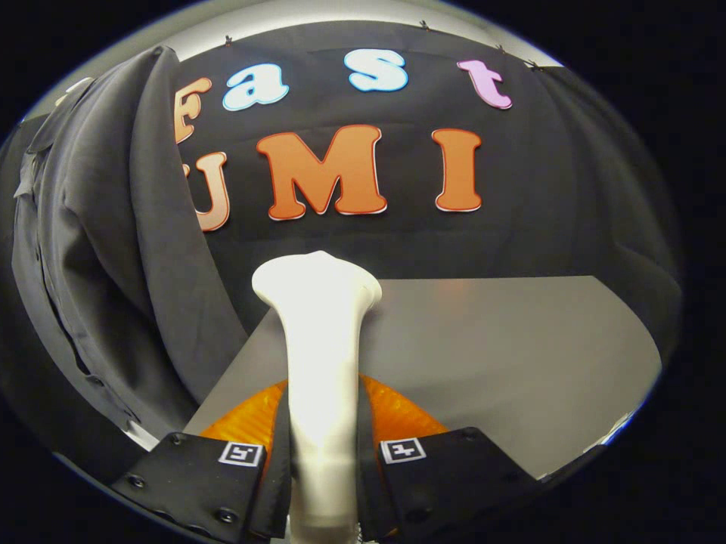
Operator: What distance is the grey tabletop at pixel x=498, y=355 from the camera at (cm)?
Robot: 21 cm
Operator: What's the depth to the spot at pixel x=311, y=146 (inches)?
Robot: 26 in
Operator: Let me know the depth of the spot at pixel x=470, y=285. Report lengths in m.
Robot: 0.35 m
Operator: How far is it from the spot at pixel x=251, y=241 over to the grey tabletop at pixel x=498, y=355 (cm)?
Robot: 76 cm
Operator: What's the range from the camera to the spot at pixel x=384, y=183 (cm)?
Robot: 73 cm
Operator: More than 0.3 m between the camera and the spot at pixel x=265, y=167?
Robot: yes
